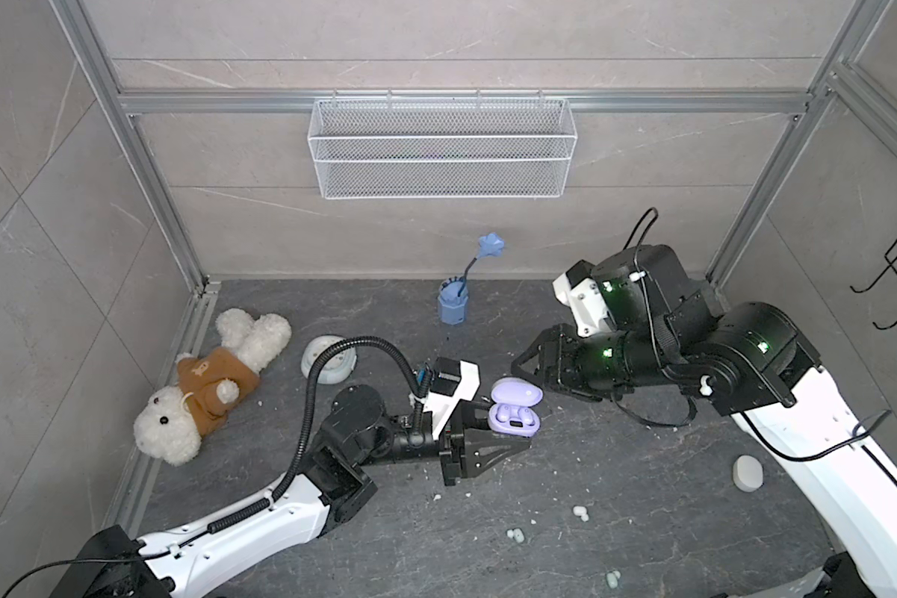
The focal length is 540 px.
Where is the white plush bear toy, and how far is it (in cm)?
(251, 343), 98.6 cm
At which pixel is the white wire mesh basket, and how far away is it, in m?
(426, 155), 0.898 m
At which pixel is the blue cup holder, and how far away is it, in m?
(454, 292), 1.088 m
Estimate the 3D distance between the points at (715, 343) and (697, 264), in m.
0.949
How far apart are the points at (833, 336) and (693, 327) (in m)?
0.664
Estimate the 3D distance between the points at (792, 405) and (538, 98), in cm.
68.4
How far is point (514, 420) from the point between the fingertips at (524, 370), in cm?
6.2
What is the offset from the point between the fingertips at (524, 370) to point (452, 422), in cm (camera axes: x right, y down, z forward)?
-8.6, 5.7, -2.9
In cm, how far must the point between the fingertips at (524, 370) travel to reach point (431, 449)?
14.4
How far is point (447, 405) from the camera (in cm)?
58.6
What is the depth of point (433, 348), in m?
1.110
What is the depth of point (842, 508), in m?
0.412
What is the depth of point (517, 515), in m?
0.892
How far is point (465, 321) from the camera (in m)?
1.149
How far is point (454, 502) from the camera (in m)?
0.905
